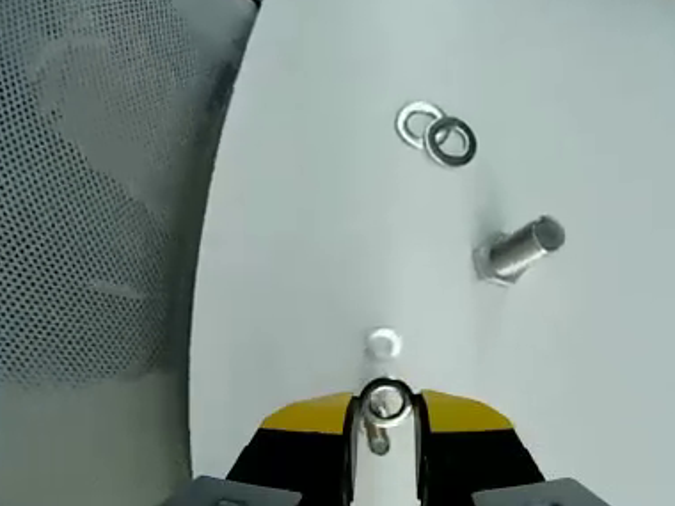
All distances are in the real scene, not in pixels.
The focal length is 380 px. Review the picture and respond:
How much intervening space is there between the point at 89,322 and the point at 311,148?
0.185 m

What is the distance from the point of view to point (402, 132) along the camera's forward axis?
23.9cm

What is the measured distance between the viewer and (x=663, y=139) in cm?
23.4

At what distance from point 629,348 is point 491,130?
18.9cm

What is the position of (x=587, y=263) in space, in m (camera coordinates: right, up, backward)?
(0.169, -0.010, -0.216)

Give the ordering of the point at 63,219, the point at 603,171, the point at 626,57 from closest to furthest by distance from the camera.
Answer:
1. the point at 63,219
2. the point at 603,171
3. the point at 626,57

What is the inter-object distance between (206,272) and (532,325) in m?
0.206

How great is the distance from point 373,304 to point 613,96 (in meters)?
0.278

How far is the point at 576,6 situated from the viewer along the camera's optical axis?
271mm

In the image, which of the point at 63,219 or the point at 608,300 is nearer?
the point at 63,219

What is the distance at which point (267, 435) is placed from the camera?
82 mm

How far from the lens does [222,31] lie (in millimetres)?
259

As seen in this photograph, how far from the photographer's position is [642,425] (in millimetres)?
187

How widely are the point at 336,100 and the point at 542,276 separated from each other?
18.4 cm

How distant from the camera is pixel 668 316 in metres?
0.203

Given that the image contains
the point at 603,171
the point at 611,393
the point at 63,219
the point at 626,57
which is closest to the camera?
the point at 63,219

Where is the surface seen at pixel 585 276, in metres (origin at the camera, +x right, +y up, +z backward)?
(0.166, -0.018, -0.214)

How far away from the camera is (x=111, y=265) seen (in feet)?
0.679

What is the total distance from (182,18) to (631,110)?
0.383 meters

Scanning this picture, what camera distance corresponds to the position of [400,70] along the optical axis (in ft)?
0.828

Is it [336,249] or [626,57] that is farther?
[626,57]

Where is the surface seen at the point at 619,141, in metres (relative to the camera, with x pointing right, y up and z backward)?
(0.230, 0.089, -0.235)

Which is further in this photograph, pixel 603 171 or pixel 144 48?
pixel 603 171
